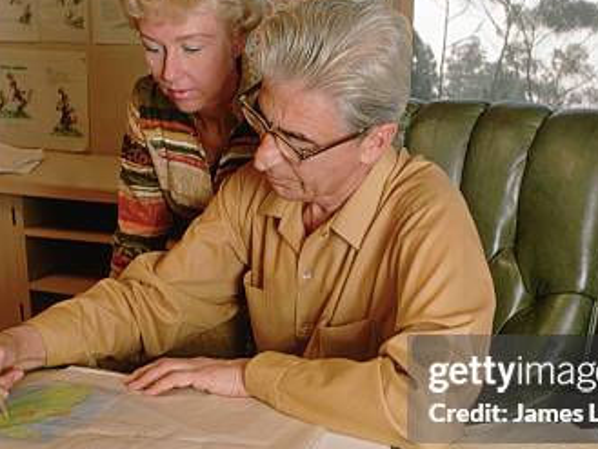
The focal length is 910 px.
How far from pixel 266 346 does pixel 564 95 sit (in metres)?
1.75

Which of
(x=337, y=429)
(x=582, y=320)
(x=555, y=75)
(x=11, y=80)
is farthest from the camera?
(x=11, y=80)

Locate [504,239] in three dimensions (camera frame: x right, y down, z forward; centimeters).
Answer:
(38, 3, 170)

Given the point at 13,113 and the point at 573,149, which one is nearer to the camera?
the point at 573,149

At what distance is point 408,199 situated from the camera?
4.43ft

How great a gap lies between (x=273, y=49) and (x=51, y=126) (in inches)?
90.6

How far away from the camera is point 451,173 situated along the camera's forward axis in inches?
68.6

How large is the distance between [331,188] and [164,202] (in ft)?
1.96

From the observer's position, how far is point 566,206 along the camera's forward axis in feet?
5.37

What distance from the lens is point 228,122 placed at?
175cm

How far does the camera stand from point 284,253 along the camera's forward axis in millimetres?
1436

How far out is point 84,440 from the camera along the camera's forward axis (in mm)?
1067

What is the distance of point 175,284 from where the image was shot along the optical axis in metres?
1.50

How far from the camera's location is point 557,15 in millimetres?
2834

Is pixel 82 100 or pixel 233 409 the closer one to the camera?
pixel 233 409

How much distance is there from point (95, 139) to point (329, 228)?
2140 millimetres

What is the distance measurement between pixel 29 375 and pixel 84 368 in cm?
8

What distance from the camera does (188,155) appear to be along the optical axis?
5.85 feet

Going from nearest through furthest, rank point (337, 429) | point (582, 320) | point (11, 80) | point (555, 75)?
point (337, 429) < point (582, 320) < point (555, 75) < point (11, 80)

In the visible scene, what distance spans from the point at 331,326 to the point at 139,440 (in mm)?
412

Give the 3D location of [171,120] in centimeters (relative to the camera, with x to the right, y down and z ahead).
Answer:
(-25, -20, 179)

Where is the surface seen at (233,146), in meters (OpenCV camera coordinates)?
(-0.12, -0.14, 1.69)

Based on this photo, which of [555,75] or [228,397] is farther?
[555,75]
